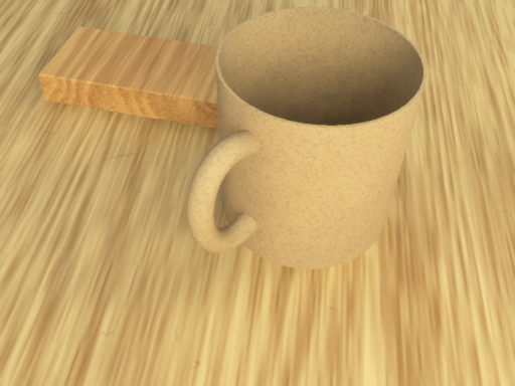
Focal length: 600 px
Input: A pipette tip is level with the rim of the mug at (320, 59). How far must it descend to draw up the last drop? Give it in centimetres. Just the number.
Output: 7.7
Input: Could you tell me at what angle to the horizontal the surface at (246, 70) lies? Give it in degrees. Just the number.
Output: 89
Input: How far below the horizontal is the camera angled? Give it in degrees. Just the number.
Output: 46
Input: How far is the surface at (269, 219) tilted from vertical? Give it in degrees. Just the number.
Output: 1
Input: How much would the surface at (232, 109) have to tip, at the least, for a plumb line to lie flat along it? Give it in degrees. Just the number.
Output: 1
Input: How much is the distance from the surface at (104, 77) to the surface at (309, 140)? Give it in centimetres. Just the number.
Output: 16.0
